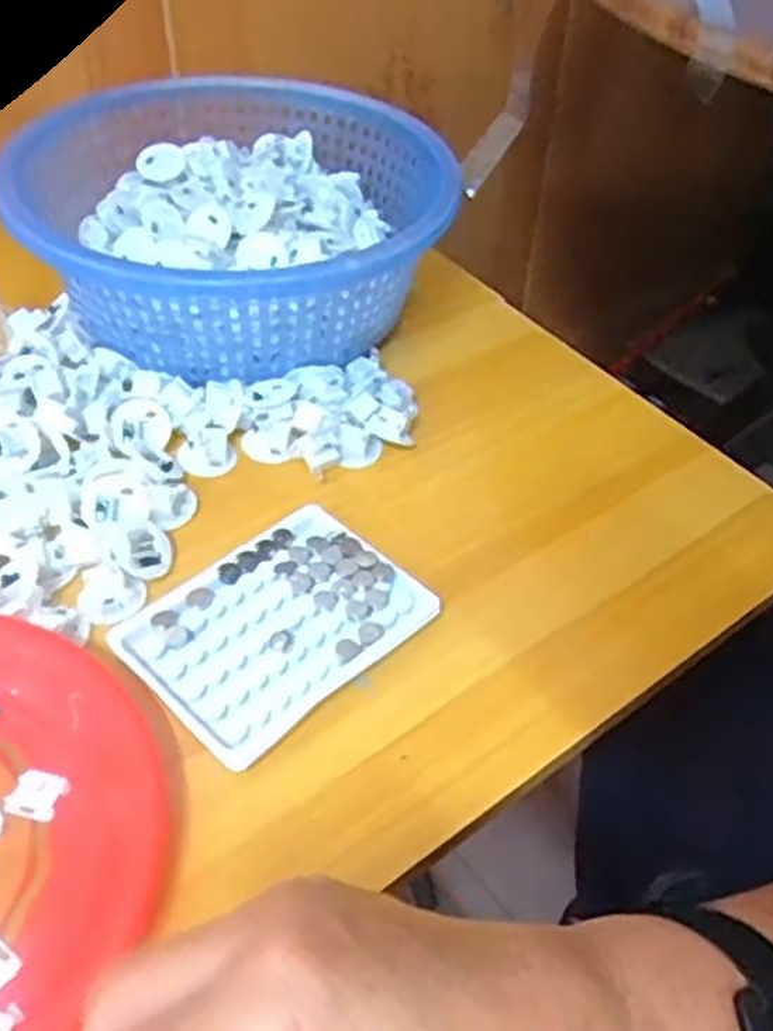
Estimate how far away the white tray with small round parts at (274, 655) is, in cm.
44.4
